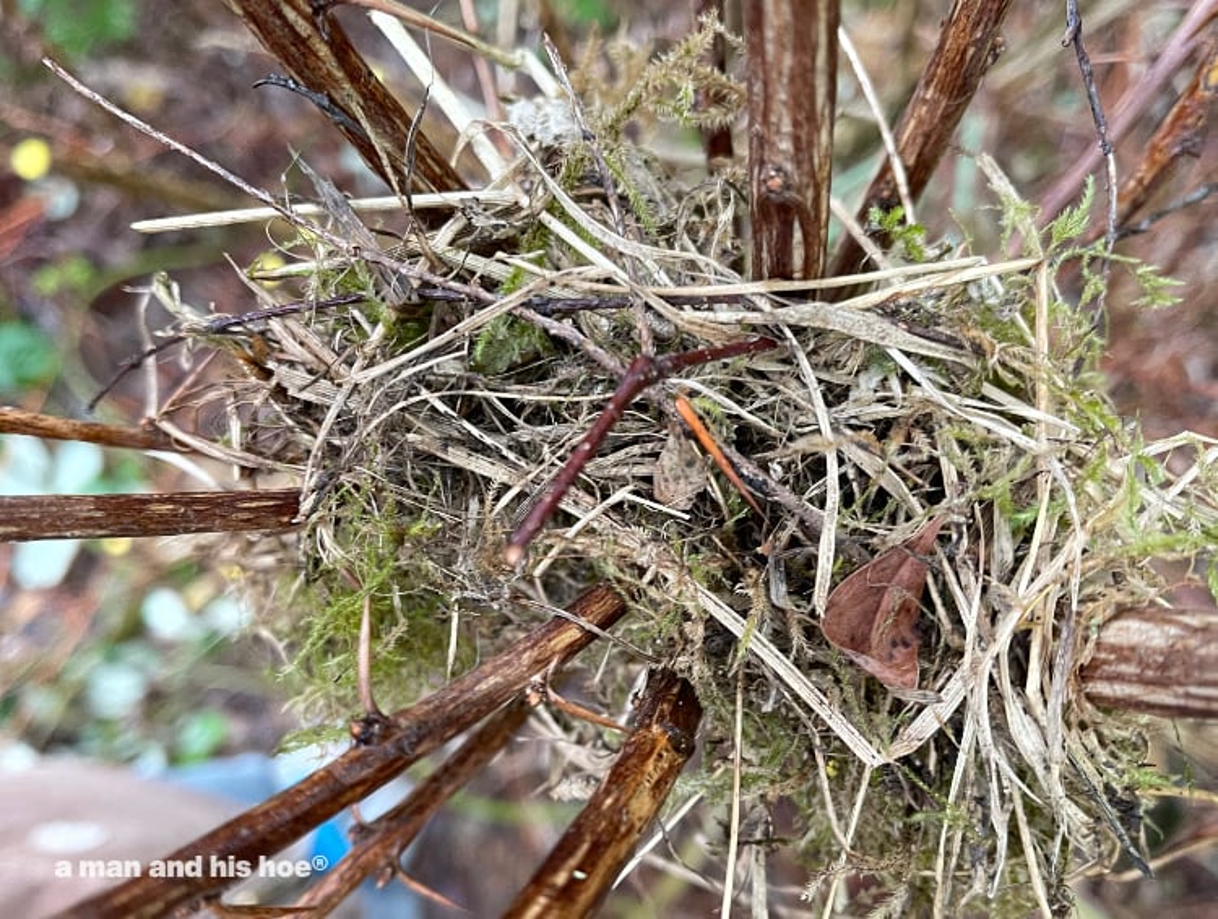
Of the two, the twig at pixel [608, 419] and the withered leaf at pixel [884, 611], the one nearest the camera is the twig.
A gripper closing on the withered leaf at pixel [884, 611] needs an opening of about 13 mm.
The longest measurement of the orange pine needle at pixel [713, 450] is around 19 mm.
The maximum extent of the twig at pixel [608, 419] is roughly 41 mm.
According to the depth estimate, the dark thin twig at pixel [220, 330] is 160 mm from the camera.
